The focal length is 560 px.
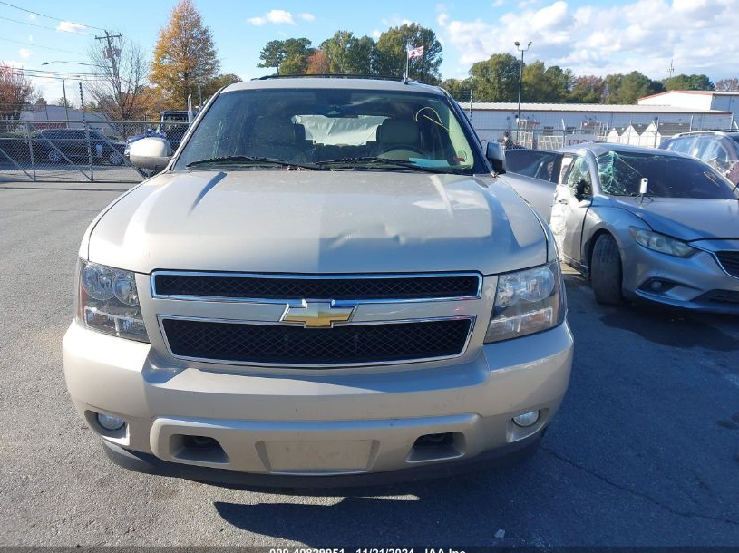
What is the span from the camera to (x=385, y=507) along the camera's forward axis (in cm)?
253

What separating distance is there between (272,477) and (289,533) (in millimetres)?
445

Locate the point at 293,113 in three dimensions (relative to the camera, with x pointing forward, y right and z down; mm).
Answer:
(3552, -485, -1036)

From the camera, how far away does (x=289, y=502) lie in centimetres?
256

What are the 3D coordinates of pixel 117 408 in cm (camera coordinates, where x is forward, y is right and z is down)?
(205, -92, 48)

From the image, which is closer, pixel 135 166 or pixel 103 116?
pixel 135 166

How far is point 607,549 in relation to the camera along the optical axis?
2289 mm

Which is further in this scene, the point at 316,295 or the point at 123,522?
the point at 123,522

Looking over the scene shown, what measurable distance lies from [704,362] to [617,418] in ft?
4.58

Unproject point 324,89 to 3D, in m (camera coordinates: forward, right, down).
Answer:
(3.74, -0.30, -1.26)

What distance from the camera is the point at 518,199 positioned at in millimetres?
2715

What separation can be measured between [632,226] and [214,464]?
14.7 ft

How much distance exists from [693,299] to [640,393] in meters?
1.56

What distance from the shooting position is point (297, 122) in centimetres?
351

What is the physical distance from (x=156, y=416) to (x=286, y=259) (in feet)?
2.40

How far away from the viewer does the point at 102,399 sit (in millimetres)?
2078

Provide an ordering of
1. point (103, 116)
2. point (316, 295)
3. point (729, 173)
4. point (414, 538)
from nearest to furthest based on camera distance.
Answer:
point (316, 295) → point (414, 538) → point (729, 173) → point (103, 116)

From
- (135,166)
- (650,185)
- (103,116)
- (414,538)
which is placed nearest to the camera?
(414,538)

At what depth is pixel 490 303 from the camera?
208 centimetres

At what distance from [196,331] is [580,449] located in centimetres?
216

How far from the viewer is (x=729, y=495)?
2650mm

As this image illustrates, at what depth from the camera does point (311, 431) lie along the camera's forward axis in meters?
1.94

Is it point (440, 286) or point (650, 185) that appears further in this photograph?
point (650, 185)
